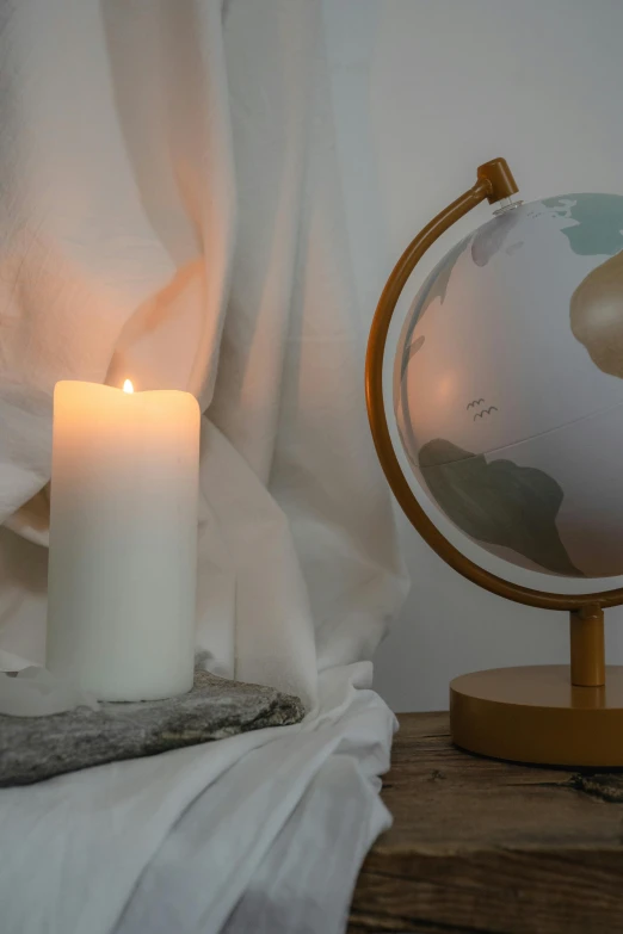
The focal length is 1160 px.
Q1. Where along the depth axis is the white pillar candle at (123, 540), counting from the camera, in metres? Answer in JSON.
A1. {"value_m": 0.542}

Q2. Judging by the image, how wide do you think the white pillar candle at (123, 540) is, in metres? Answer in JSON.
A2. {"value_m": 0.067}

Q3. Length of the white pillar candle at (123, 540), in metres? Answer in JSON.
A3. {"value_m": 0.145}

